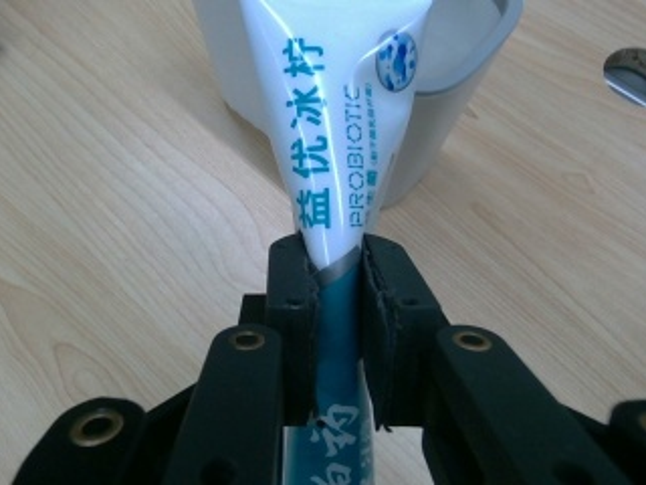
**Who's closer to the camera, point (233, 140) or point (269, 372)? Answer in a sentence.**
Point (269, 372) is closer to the camera.

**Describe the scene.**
A black two-jawed gripper is holding a white and teal tube with Chinese characters and the word PROBIOTIC printed on it. Behind the tube is a white and grey container on a light wood-grain surface. Part of a shiny, dark object shows at the right edge.

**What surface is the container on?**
A light wood-grain tabletop

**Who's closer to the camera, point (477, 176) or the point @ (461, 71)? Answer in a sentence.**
The nearer one is the point @ (461, 71).

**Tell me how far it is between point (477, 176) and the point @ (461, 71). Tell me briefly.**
Around 0.126 m.

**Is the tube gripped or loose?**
Gripped

